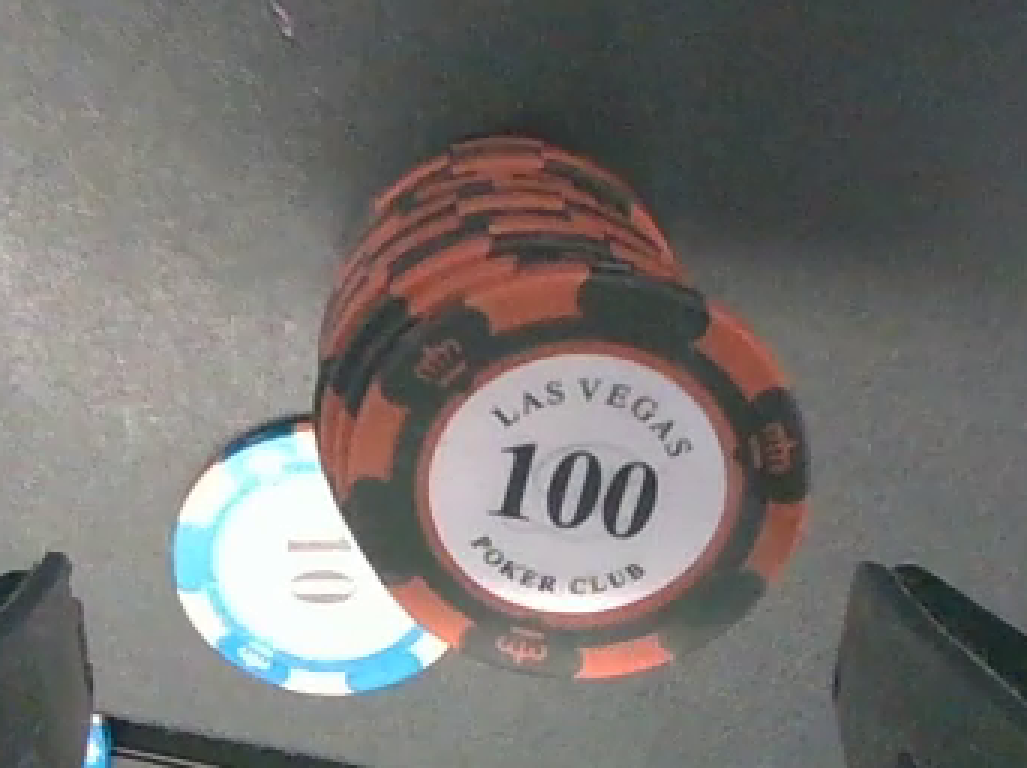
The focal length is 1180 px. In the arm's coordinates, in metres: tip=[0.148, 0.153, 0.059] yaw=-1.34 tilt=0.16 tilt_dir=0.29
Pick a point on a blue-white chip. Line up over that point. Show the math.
Blue-white chip: pixel (277, 589)
Spot straight below the gripper: (463, 594)
Offset right in the picture: about -0.025 m
Offset up in the picture: about -0.031 m
Picture right, in the arm's axes = (cos(yaw), sin(yaw)) = (cos(-1.34), sin(-1.34)) = (0.229, -0.973)
Picture up, in the arm's axes = (-sin(yaw), cos(yaw)) = (0.973, 0.229)
Move = offset right * picture right + offset up * picture up = -0.025 * (0.229, -0.973) + (-0.031) * (0.973, 0.229) = (-0.036, 0.017) m
Target = tip + move = (0.148, 0.153) + (-0.036, 0.017) = (0.112, 0.170) m
Length of the move = sqrt((-0.036)^2 + 0.017^2) = 0.040 m
Lined up before the move (within 0.02 m)? 0.040 >= 0.02, so no
